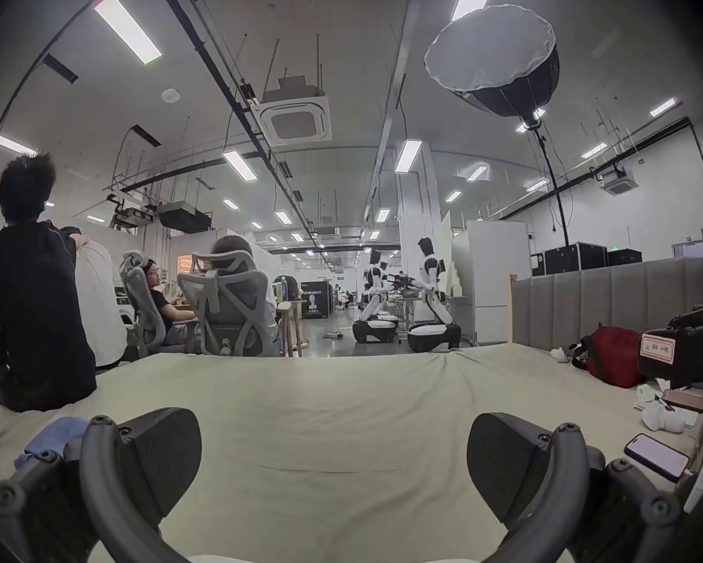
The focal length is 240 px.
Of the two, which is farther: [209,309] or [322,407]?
[209,309]

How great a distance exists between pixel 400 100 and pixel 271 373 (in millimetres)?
5854

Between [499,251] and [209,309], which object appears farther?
[499,251]

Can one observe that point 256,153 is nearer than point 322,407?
No

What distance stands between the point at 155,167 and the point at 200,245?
2907 mm

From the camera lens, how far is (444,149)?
6.24 metres

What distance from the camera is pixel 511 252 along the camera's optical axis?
302.8cm

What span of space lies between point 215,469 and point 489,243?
3645 mm

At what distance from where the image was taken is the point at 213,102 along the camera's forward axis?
3.73 metres

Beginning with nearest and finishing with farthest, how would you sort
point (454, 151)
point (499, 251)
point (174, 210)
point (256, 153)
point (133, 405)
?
1. point (133, 405)
2. point (499, 251)
3. point (256, 153)
4. point (174, 210)
5. point (454, 151)

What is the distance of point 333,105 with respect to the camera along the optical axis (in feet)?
14.49

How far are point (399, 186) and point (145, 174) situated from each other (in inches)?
298.21

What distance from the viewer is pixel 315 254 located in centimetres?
802.1

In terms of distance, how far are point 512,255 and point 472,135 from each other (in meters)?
4.39

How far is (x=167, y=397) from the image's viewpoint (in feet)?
1.74

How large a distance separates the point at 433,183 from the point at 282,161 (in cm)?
432.6

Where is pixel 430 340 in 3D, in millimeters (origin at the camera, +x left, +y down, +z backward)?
(-1020, 747, -2977)

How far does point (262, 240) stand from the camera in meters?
7.92

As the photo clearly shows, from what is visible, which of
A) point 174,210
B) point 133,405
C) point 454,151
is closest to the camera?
point 133,405

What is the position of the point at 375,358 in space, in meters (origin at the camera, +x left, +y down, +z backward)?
(-0.113, 0.352, -1.079)

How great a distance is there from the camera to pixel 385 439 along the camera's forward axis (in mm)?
407

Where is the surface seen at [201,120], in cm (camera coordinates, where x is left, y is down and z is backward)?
(338.0, -383.2, -415.5)

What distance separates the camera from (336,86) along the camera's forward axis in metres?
3.85
